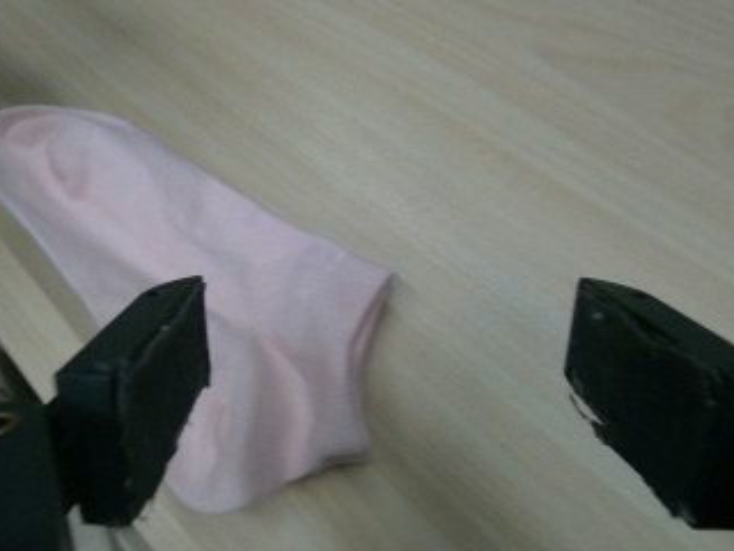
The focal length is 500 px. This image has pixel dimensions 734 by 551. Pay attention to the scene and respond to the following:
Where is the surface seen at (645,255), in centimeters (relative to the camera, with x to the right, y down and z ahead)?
(9.7, -0.7, 17.8)

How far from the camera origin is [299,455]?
0.514 ft

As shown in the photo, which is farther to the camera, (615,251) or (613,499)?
(615,251)

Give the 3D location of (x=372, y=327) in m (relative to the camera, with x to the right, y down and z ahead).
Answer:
(0.002, 0.018, 0.170)

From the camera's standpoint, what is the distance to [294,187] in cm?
20.1

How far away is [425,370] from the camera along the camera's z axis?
0.17m

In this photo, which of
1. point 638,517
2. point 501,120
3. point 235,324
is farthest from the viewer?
point 501,120

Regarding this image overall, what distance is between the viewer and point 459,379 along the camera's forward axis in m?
0.17

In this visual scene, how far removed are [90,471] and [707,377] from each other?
80mm

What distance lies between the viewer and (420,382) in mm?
166

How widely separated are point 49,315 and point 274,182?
102 millimetres

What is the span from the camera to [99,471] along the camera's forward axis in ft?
0.20

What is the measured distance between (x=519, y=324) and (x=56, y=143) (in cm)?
20.4

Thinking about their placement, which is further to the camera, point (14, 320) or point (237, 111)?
point (237, 111)

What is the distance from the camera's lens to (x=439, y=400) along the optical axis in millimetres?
163

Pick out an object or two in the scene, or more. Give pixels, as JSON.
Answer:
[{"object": "sock", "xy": [202, 265]}]

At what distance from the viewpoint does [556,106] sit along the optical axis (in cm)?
20.7

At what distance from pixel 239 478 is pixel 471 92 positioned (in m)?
0.17
